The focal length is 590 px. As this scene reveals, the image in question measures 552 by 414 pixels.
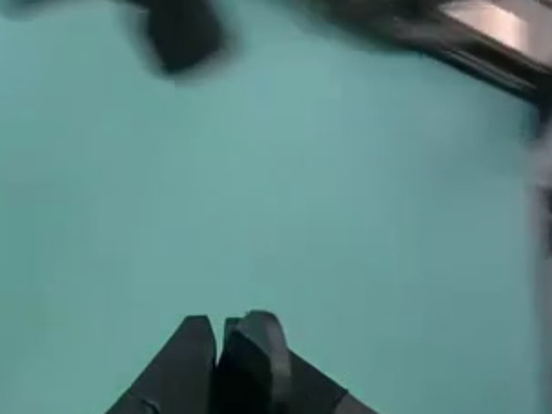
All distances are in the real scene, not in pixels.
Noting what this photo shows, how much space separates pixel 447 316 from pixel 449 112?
242 millimetres

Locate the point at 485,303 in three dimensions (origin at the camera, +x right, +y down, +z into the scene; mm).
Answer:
(178, 85, 549)

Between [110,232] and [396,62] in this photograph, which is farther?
[396,62]

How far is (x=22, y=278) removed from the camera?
0.369 meters

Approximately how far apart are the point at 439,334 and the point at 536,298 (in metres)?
0.127

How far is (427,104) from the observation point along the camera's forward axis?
656mm

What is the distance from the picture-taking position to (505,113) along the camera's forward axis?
710mm

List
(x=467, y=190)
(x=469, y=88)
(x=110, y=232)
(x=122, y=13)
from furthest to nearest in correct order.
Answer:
(x=469, y=88) → (x=467, y=190) → (x=122, y=13) → (x=110, y=232)

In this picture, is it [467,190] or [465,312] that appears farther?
[467,190]

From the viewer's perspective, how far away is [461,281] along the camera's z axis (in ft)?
1.804

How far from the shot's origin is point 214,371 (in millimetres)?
83

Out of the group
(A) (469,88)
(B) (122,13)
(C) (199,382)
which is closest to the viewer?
(C) (199,382)

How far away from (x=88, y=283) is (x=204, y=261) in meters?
0.091

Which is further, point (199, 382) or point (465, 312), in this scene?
point (465, 312)

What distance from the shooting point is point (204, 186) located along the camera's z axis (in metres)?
0.475

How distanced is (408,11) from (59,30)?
1.254ft

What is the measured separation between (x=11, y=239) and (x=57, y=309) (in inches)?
2.29

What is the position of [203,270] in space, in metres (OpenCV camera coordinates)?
(-0.055, 0.047, 0.436)

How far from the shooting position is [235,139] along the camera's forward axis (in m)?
0.515

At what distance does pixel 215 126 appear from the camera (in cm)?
51.1

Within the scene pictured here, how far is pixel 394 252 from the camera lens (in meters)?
0.532

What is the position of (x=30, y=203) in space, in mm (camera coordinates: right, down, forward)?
(-174, -3, 398)

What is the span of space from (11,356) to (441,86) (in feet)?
1.734
